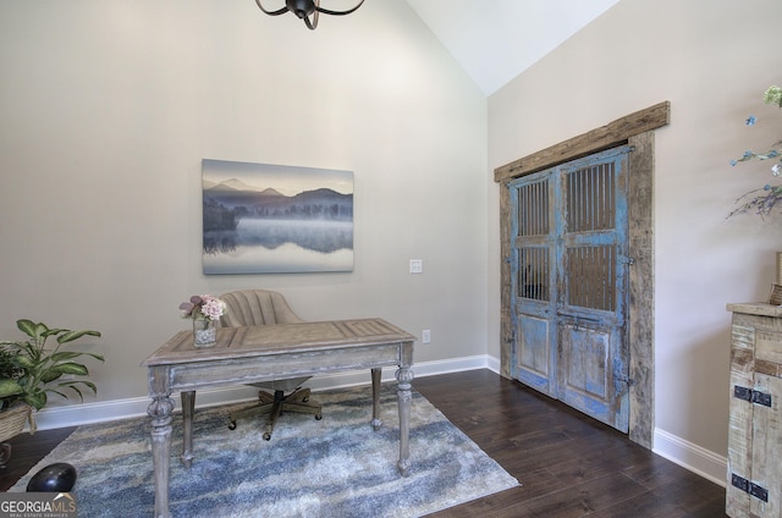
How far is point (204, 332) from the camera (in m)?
1.689
